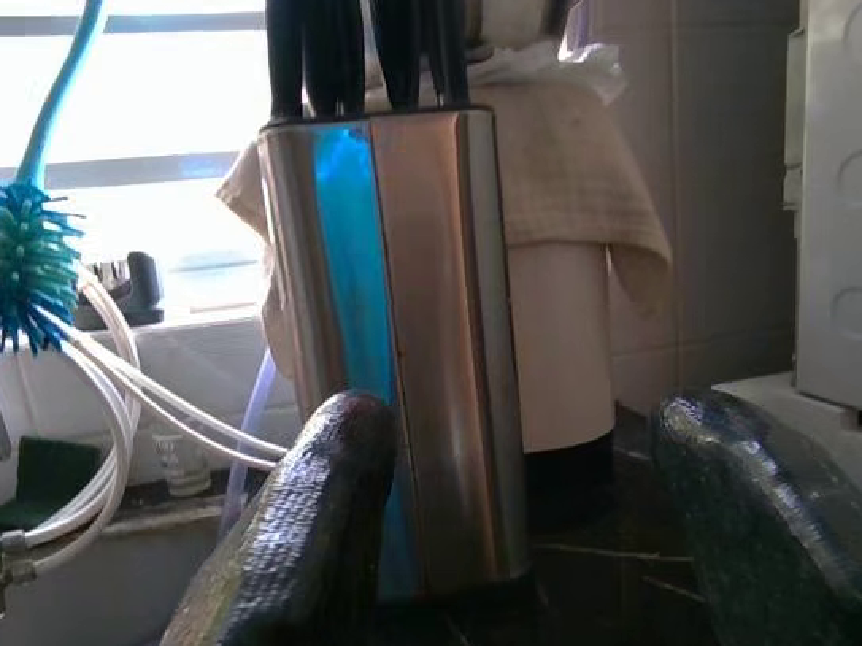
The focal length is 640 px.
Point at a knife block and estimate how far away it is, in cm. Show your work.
Pixel: (396, 334)
Edges: (368, 115), (415, 597)
Size in pixels = √((415 − 368)² + (597 − 115)²) = 484 px
True size ≈ 22.9 cm
Distance from the camera = focal length × true size ÷ size in pixels = 640 × 22.9 ÷ 484 = 30.3 cm
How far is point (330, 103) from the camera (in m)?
0.31
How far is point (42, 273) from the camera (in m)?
0.32
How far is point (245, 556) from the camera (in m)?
0.06
